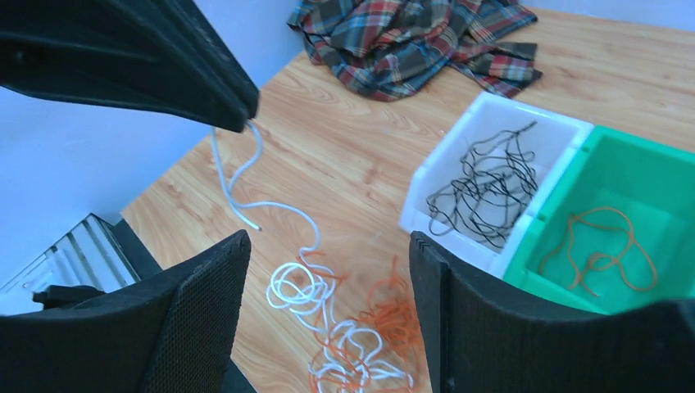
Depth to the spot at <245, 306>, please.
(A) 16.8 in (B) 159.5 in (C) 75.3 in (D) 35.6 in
A
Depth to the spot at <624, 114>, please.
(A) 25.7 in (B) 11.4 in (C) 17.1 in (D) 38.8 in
C
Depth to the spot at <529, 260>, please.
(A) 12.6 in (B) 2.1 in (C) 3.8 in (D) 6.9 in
A
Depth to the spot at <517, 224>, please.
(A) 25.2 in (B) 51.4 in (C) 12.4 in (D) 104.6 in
C
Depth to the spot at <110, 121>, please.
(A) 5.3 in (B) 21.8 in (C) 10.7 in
B
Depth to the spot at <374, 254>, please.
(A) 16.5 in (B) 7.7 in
A
